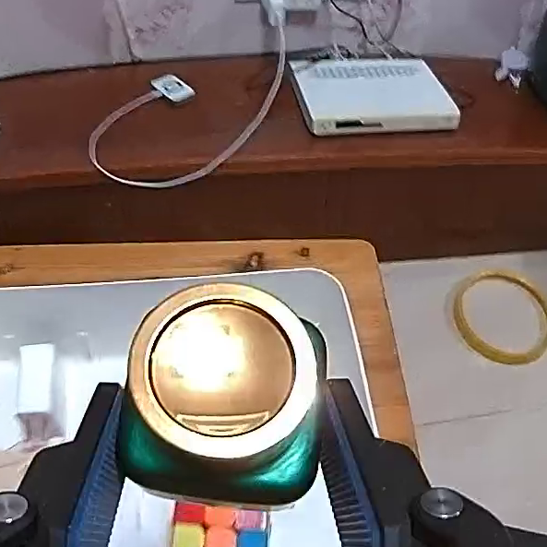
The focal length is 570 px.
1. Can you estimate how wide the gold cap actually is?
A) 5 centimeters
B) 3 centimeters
B)
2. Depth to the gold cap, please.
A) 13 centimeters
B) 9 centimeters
B)
